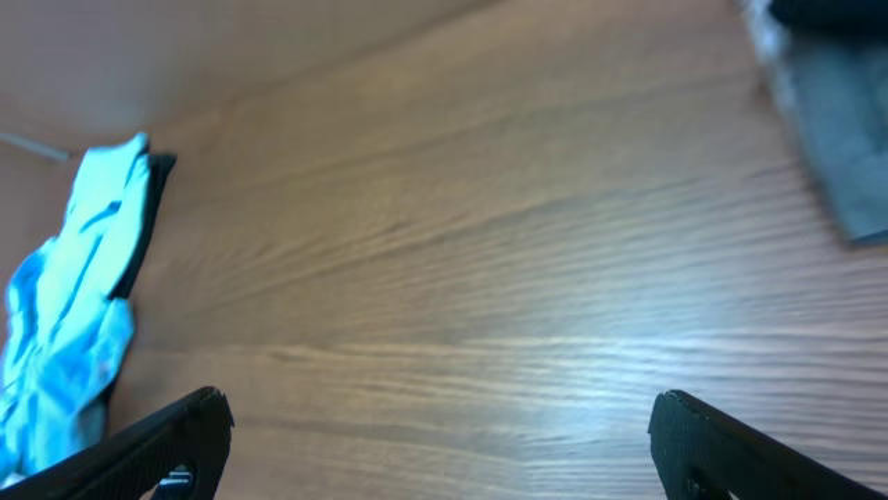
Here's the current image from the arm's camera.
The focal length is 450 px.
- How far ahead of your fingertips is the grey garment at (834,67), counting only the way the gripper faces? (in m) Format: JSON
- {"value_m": 0.234}
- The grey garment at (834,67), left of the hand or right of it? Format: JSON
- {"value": "right"}
